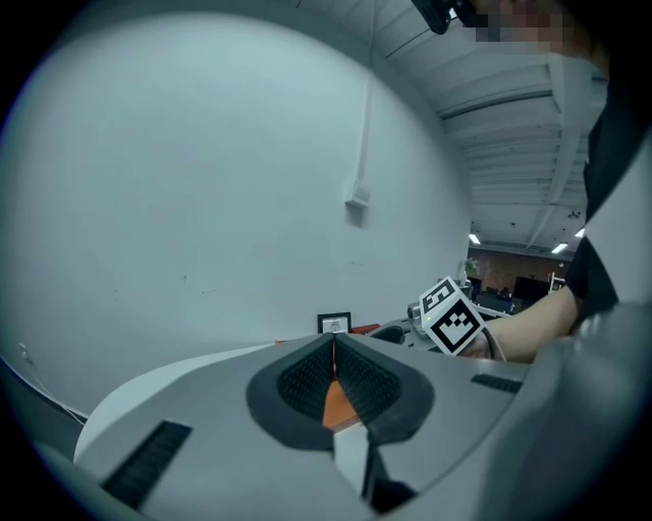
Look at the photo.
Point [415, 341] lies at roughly 186 millimetres from the camera.
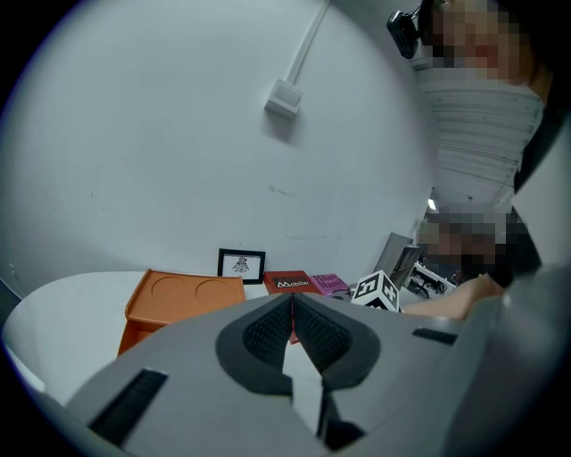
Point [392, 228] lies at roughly 854 millimetres from the camera.
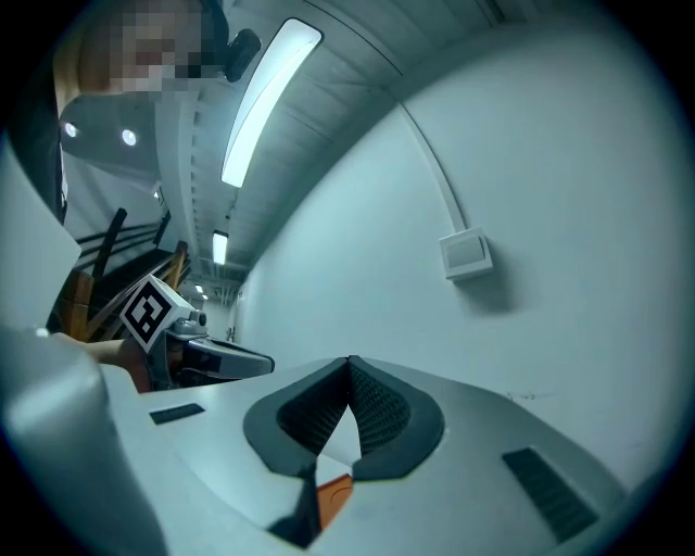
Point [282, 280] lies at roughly 1143 millimetres from the camera.
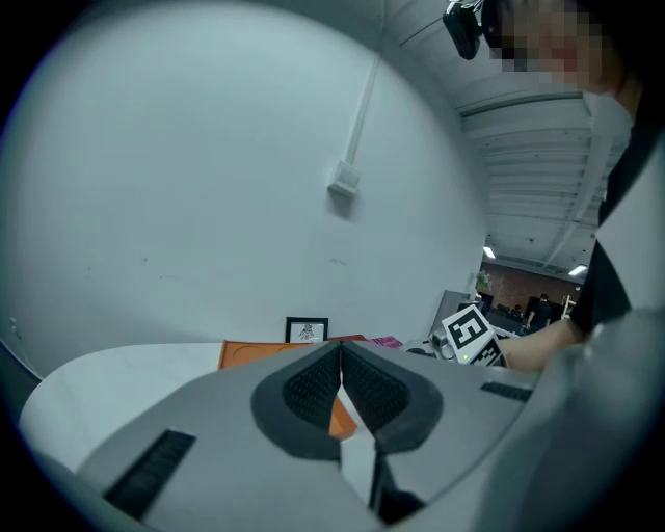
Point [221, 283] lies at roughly 384 millimetres from the camera.
